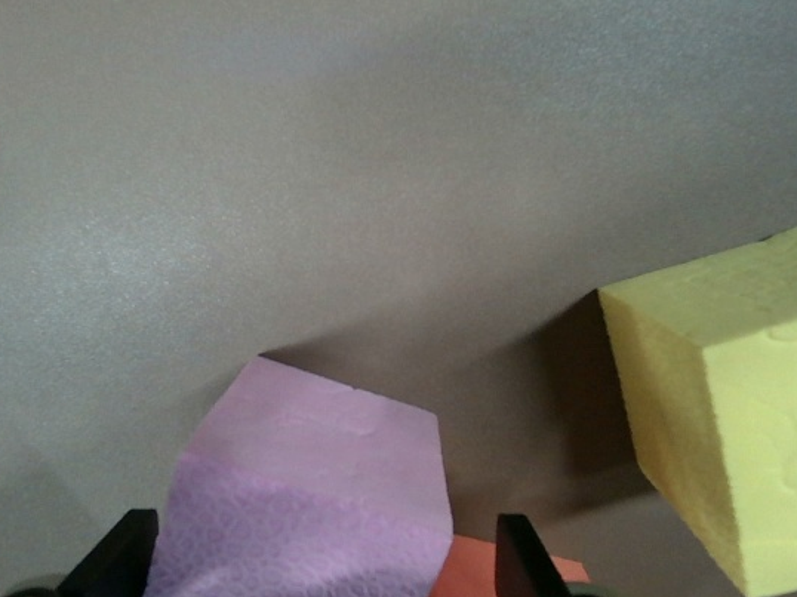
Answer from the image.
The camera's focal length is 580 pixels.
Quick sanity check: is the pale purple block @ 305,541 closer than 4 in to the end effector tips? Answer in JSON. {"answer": true}
